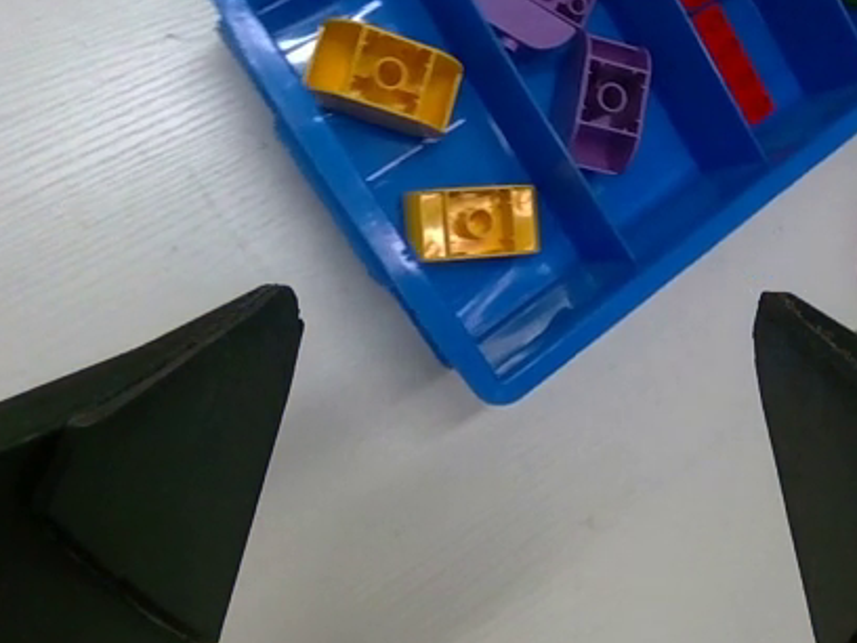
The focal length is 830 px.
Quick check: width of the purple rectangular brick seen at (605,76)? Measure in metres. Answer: around 0.040 metres
